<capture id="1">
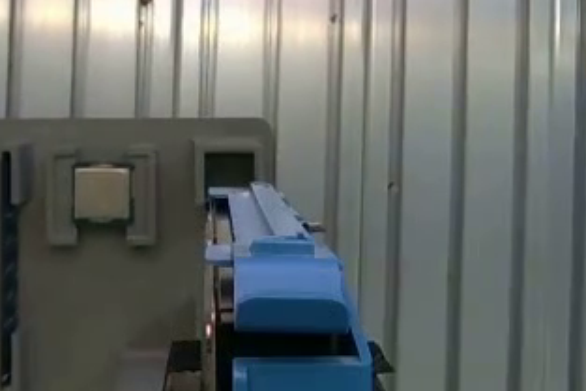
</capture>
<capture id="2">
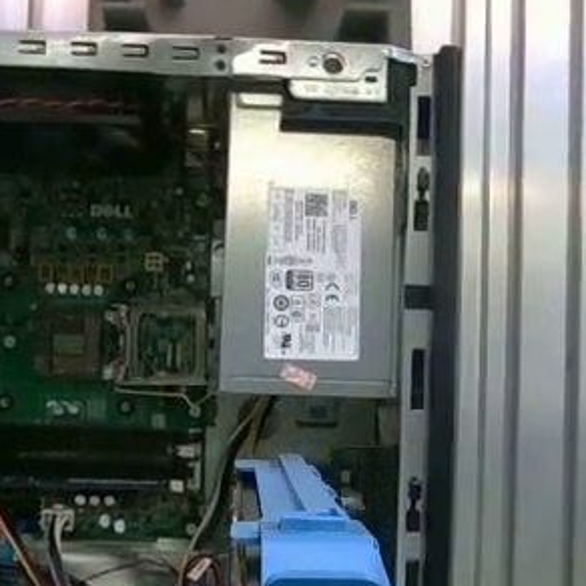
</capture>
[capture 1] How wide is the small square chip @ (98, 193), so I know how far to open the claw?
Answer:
0.033 m
